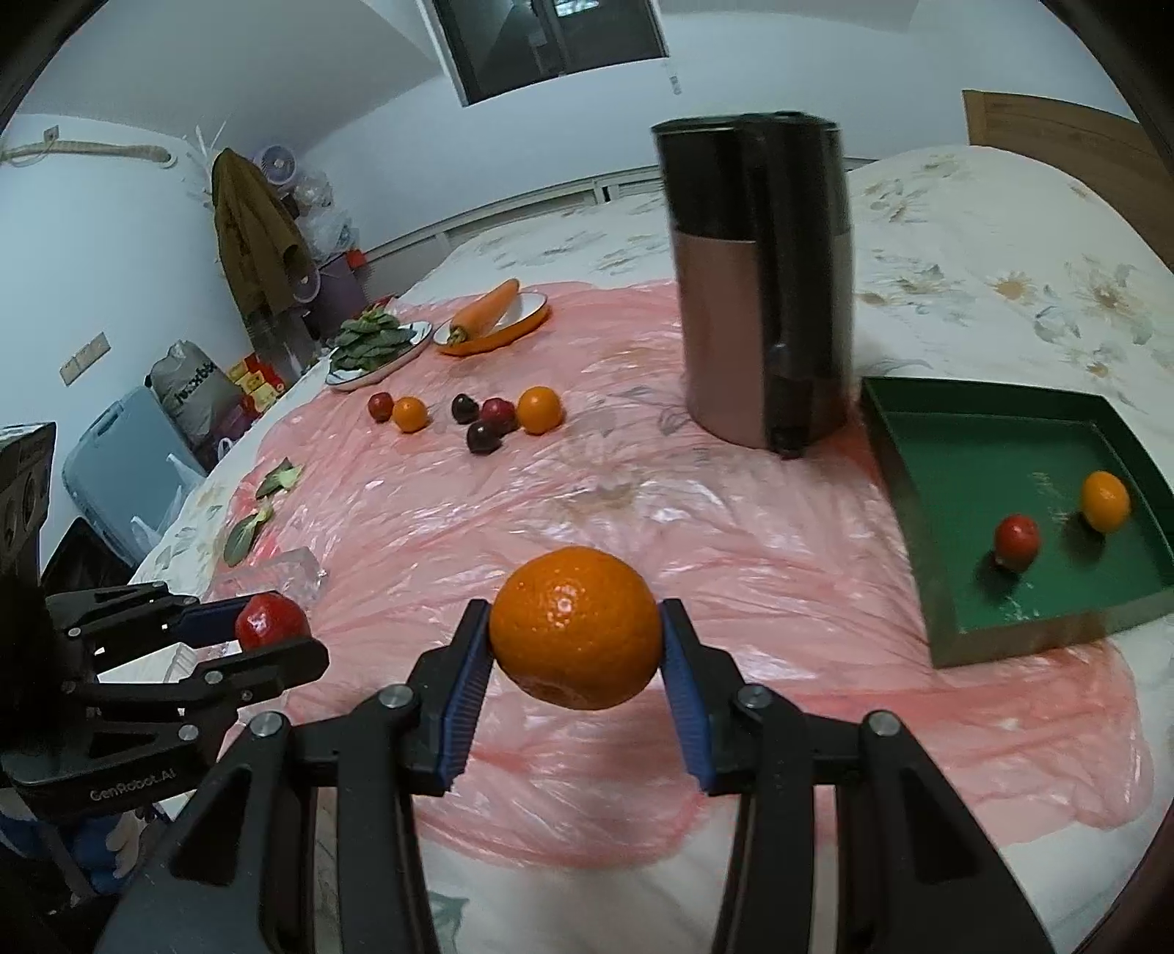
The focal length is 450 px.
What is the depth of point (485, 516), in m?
0.306
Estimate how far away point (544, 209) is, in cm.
178.8
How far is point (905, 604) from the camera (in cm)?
17.8
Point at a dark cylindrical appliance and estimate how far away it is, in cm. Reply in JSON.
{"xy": [756, 190], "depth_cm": 19.4}
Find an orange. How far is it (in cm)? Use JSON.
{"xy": [572, 617], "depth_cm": 9.6}
